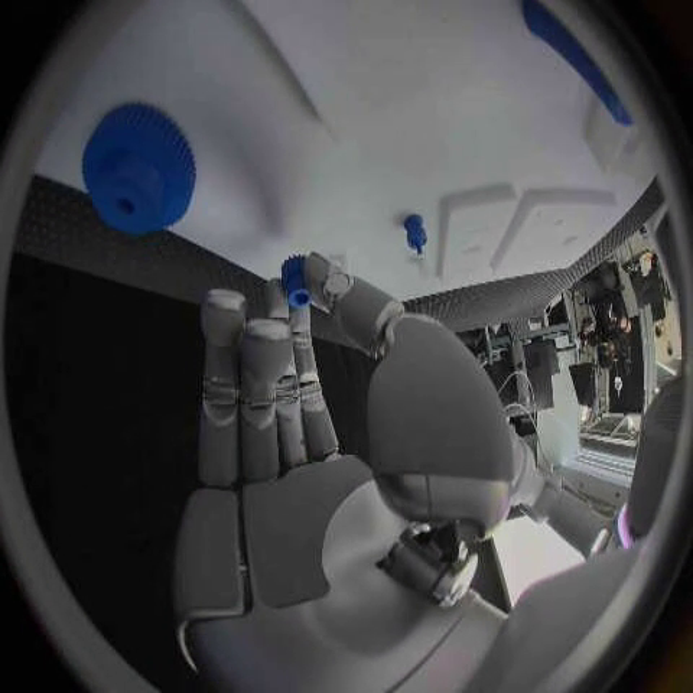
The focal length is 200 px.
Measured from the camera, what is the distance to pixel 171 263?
0.411 feet

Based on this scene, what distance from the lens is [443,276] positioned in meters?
0.192

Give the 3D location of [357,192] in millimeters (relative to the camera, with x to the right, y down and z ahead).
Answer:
(9, -71, 99)

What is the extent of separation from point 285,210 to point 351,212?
0.138 feet

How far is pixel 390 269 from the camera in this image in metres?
0.187

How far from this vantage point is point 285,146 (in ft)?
0.223

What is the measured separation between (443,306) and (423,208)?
0.261 m

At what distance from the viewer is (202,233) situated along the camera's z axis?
104mm

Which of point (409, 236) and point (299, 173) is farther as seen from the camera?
point (409, 236)

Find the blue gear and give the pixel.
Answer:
(137, 165)

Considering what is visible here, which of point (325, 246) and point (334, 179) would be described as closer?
point (334, 179)

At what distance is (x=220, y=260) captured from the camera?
0.142 meters

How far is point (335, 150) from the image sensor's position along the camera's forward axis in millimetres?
74

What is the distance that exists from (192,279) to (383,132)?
0.625ft

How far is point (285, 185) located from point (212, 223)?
2.12 inches

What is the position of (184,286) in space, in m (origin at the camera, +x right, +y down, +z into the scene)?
(-0.166, -0.051, 0.163)

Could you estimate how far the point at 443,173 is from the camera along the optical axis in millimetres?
84

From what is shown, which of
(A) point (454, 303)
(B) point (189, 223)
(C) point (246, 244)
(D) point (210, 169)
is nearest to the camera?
(D) point (210, 169)
